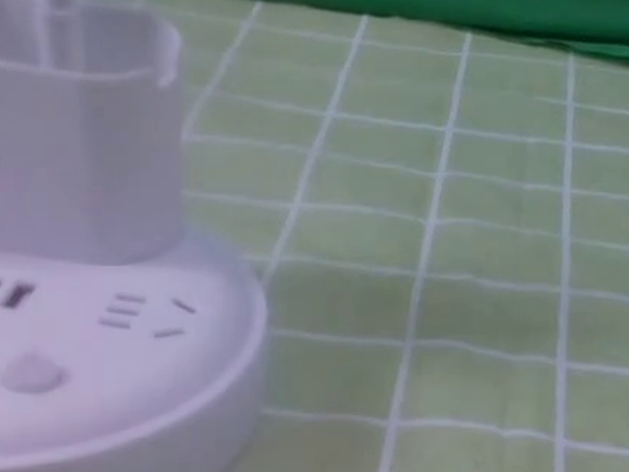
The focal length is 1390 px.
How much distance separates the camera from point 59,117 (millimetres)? Roughly 378mm.
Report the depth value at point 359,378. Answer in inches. Roughly 16.0in.
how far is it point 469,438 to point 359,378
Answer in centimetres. Roughly 4.1cm.
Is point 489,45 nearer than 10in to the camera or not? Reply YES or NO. NO.
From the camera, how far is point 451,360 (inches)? Roughly 16.4in.
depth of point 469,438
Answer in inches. Roughly 15.1in.
